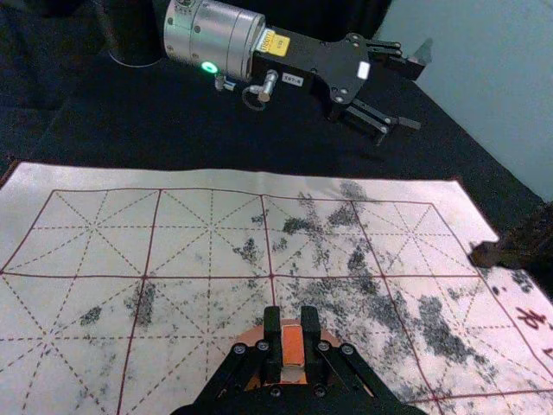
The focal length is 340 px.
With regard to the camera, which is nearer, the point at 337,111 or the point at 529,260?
the point at 337,111

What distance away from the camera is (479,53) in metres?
0.529

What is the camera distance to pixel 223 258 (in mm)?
284

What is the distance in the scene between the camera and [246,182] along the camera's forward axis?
0.361 m

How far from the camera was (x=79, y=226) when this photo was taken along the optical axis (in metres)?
0.286

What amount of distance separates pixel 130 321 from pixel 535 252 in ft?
1.141

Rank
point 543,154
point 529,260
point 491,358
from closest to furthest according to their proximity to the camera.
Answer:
point 491,358
point 529,260
point 543,154

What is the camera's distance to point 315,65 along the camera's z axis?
28.0 centimetres

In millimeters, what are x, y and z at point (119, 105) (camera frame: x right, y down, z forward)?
(-203, -134, 444)

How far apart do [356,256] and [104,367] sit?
0.697 ft

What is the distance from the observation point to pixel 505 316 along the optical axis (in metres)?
0.282

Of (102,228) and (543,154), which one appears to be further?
(543,154)

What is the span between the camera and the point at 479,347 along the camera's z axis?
0.845ft

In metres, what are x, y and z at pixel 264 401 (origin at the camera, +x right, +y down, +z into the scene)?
(-0.003, 0.055, 0.096)

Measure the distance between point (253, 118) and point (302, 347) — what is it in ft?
1.222

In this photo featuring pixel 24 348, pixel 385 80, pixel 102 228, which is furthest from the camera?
pixel 385 80

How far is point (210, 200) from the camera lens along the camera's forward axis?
33.2 cm

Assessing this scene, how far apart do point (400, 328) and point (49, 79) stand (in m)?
0.815

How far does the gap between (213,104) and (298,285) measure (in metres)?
0.312

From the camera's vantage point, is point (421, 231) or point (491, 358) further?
point (421, 231)

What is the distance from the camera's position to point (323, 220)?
33.7cm

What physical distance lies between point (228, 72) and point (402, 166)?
0.839ft

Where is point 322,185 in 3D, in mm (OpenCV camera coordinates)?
(54, -25, 380)
